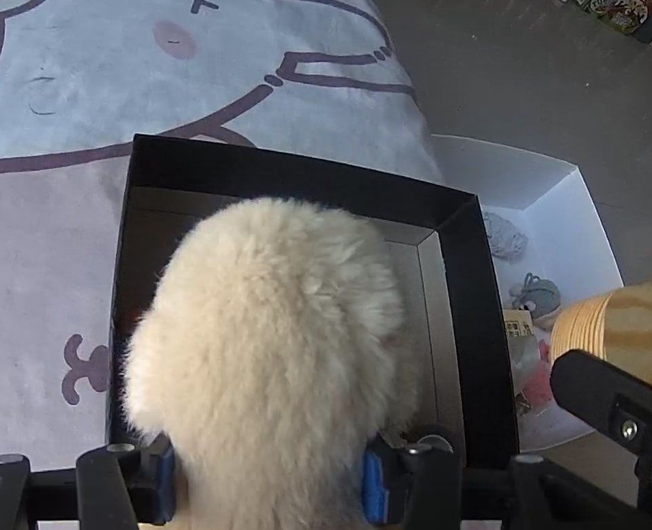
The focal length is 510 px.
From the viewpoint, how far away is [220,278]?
122mm

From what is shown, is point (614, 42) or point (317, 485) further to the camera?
point (614, 42)

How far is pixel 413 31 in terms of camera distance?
0.808m

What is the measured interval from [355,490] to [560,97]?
1.035 meters

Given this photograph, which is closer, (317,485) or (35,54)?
(317,485)

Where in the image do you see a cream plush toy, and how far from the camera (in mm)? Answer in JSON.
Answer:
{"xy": [272, 329], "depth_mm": 115}

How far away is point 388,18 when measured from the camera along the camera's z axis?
0.799 m

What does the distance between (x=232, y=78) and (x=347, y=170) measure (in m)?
0.148

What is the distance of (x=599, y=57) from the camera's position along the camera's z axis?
116.8 cm

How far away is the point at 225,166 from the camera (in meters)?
0.259

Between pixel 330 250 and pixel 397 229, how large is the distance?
0.683 ft

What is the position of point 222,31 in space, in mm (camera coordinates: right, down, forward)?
(-79, -191, 379)

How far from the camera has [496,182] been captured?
60.7cm

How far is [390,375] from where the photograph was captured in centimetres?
12.4

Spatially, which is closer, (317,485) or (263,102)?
(317,485)

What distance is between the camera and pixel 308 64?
1.301ft

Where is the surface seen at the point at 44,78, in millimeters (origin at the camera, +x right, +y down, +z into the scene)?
(-190, -135, 300)

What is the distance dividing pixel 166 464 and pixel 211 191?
197 millimetres

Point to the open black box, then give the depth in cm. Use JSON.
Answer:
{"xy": [466, 247], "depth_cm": 30.6}
